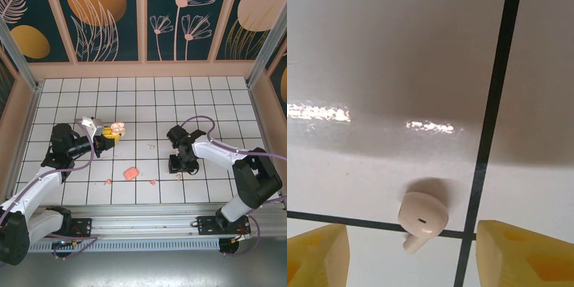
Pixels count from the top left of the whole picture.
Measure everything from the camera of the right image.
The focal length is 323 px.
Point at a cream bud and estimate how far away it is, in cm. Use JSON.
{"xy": [422, 217], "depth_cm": 11.9}
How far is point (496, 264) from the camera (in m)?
0.074
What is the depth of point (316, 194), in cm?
12.7
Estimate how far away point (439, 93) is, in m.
0.102
